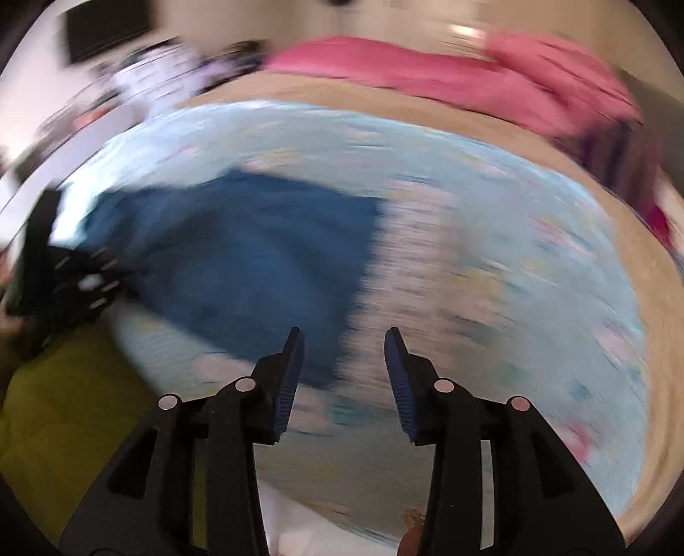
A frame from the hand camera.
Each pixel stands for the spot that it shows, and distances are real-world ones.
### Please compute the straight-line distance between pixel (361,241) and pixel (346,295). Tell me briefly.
About 67 mm.

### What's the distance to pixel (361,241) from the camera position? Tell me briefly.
Around 258 mm.

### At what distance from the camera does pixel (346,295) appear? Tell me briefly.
Maybe 216 mm.

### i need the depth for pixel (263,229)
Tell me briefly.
Somewhere near 268 mm.

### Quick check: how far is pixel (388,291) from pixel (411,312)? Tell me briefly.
I get 28 mm.

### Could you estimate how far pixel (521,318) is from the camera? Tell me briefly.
Estimated at 198 mm.

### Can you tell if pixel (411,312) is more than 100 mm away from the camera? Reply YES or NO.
YES

